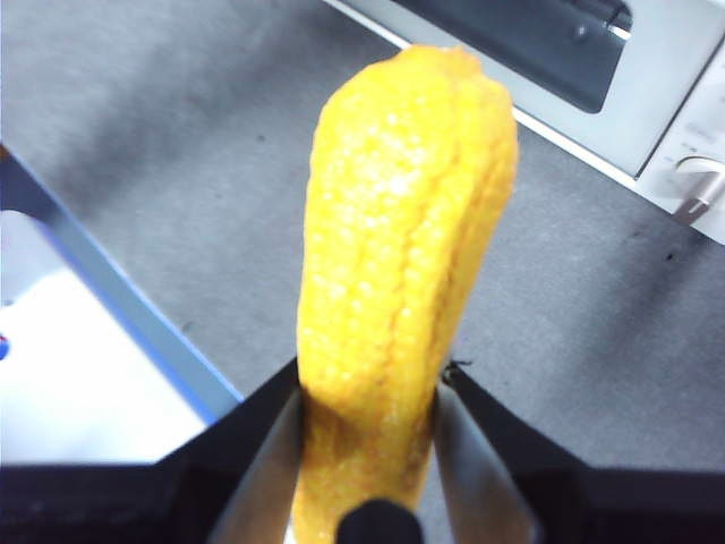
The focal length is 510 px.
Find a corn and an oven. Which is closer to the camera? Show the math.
Corn: pixel (402, 251), depth: about 8.9 cm
Oven: pixel (668, 103), depth: about 23.4 cm
Compare the depths: 8.9 < 23.4
Answer: corn
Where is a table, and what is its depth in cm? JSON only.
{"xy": [170, 149], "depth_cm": 43.0}
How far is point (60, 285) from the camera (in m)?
0.422
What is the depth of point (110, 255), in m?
0.417
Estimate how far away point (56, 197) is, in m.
0.445
